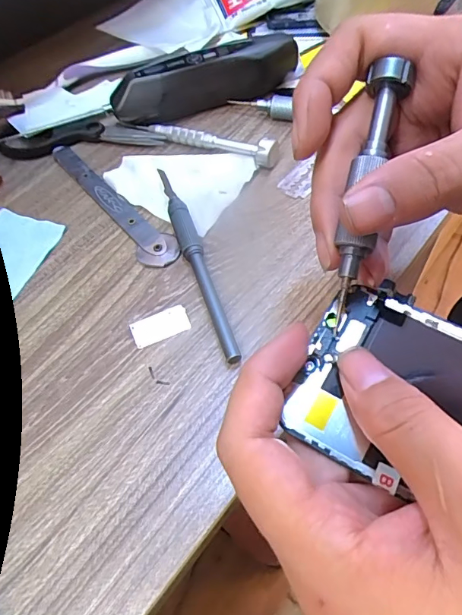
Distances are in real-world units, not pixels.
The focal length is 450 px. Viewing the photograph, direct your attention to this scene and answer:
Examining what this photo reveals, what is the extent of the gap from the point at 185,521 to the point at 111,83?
354 mm

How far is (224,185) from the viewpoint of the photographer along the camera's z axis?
302 mm

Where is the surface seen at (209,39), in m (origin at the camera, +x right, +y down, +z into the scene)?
(-0.019, -0.235, 0.391)

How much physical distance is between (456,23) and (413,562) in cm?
18.2

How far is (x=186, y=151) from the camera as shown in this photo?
1.084ft

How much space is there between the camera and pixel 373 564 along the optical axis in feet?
0.388

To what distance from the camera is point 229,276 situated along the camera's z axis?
265 mm

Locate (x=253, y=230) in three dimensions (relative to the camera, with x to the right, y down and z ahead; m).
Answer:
(0.014, -0.048, 0.281)

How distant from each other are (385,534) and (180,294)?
168 millimetres

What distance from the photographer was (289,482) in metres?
0.134

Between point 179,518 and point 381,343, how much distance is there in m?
0.114

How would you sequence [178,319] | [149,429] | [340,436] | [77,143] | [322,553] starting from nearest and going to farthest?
[322,553]
[340,436]
[149,429]
[178,319]
[77,143]

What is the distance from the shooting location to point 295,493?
0.132 metres

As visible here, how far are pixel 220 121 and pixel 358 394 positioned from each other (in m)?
0.264

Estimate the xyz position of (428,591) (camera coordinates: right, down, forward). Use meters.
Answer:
(0.049, 0.071, 0.111)

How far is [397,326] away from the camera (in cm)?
17.8

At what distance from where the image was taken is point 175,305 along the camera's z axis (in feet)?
0.835

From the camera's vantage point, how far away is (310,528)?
126mm

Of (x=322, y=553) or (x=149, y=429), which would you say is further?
(x=149, y=429)

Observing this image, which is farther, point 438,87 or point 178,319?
point 178,319

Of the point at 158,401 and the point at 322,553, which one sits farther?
the point at 158,401

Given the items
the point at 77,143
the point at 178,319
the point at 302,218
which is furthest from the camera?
the point at 77,143

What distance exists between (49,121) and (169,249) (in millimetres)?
159
